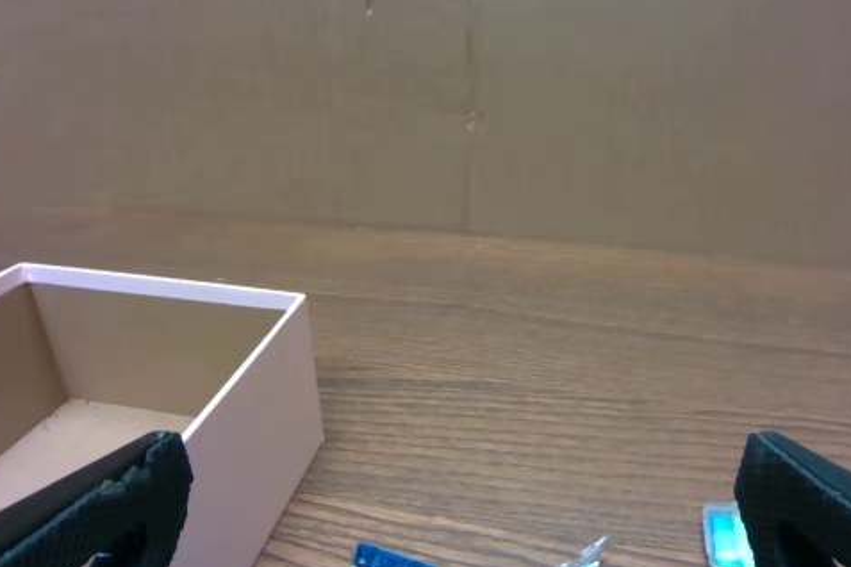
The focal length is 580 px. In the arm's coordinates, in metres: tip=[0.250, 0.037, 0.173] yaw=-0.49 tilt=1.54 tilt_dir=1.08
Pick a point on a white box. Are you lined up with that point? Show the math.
White box: at (65, 361)
Going straight down, the gripper lands: below the image
Gap right in the image ≈ -0.257 m
Gap up in the image ≈ 0.237 m
Image right, in the arm's axes = (cos(yaw), sin(yaw)) = (cos(-0.49), sin(-0.49)) = (0.882, -0.471)
Image up, in the arm's axes = (-sin(yaw), cos(yaw)) = (0.471, 0.882)
Move = gap right × image right + gap up × image up = -0.257 × (0.882, -0.471) + 0.237 × (0.471, 0.882) = (-0.115, 0.330) m
Target = tip + move = (0.250, 0.037) + (-0.115, 0.330) = (0.135, 0.367) m
Distance to move = √((-0.115)² + 0.330²) = 0.349 m
Lined up (within 0.02 m)? 0.349 ≥ 0.02, so no
